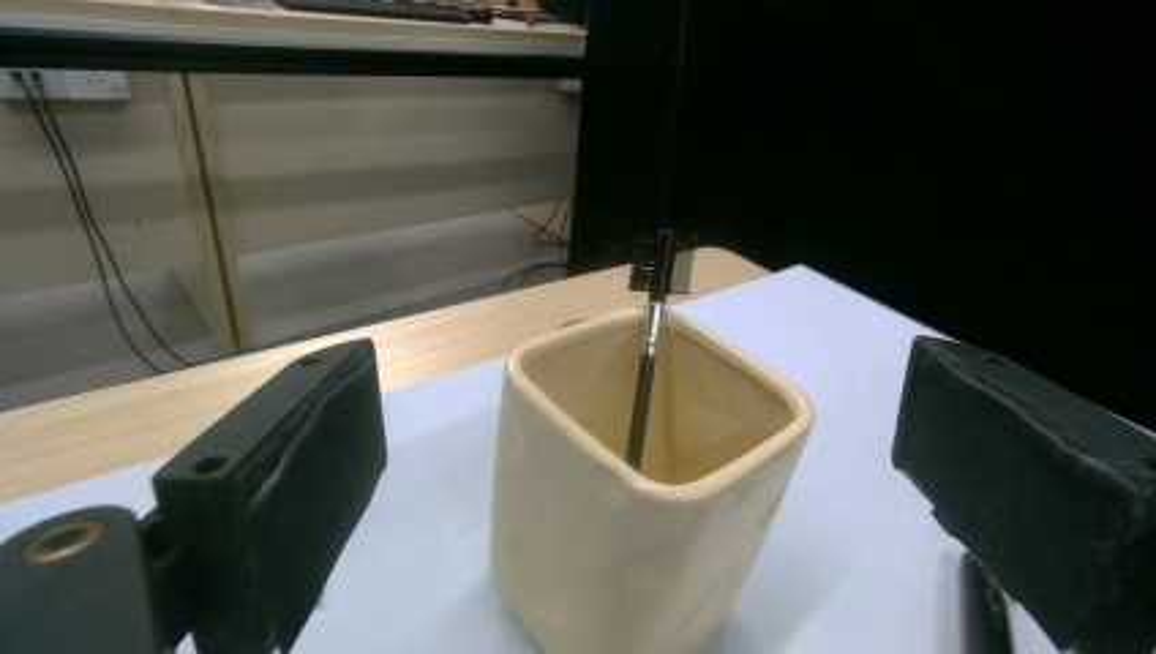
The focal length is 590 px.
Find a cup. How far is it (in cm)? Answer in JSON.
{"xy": [622, 543], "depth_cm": 15.7}
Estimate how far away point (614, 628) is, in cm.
17.3
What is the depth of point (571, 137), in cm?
177.3
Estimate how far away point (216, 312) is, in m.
1.336
